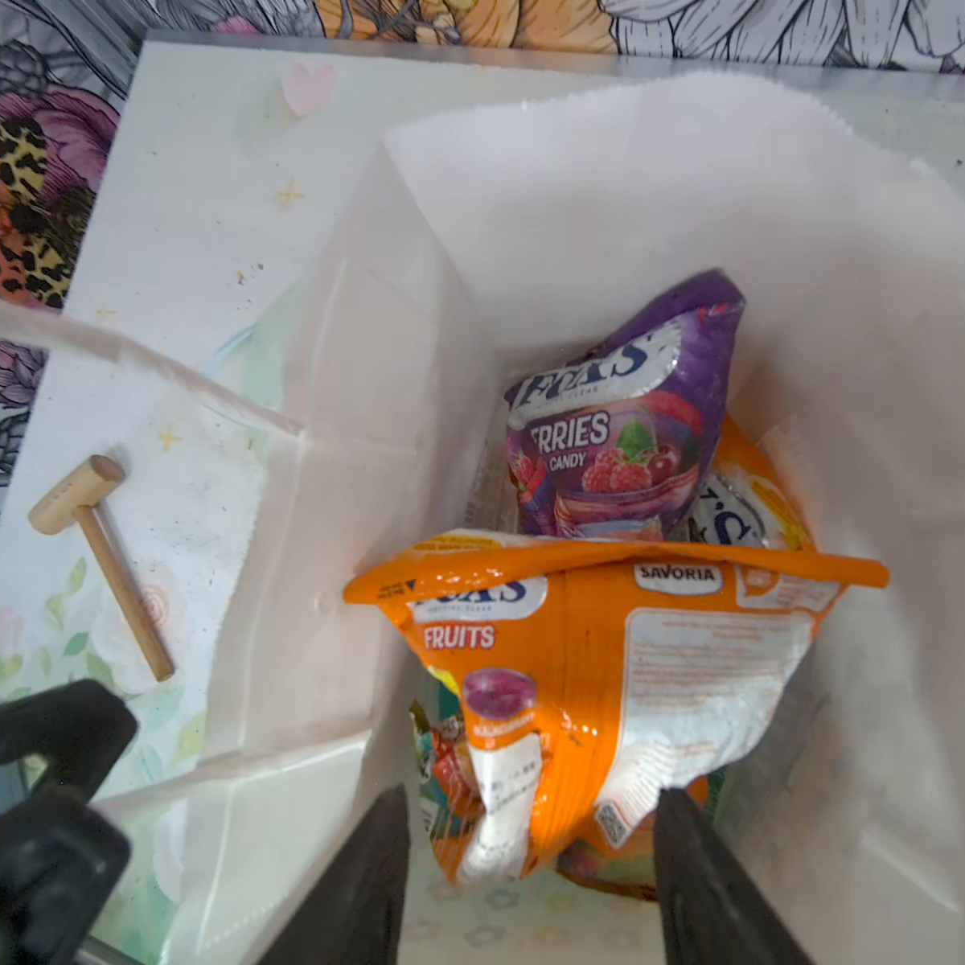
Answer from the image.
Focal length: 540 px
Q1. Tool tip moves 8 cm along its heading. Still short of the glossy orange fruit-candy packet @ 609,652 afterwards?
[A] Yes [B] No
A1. [B]

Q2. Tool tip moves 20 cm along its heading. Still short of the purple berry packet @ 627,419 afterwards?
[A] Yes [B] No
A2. [B]

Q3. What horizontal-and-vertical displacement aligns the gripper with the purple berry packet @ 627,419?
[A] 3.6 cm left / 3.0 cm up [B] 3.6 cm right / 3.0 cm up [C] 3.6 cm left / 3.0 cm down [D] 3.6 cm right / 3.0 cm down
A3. [B]

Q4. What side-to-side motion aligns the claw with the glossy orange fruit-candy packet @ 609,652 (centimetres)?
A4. 2.0 cm right

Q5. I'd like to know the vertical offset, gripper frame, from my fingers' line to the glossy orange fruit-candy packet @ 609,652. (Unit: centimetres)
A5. 0.2 cm up

